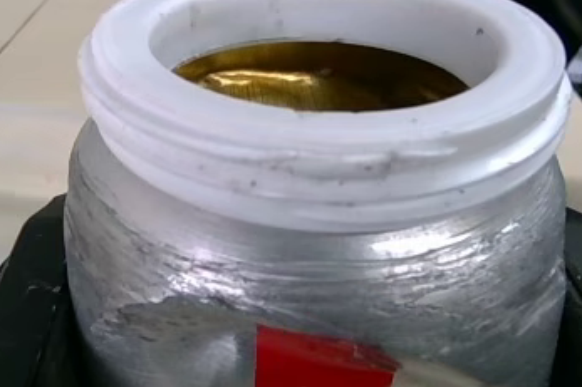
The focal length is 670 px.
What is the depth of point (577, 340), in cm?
6.4
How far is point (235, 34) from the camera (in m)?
0.077
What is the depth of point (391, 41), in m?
0.077
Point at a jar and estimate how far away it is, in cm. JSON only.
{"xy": [317, 294], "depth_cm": 5.6}
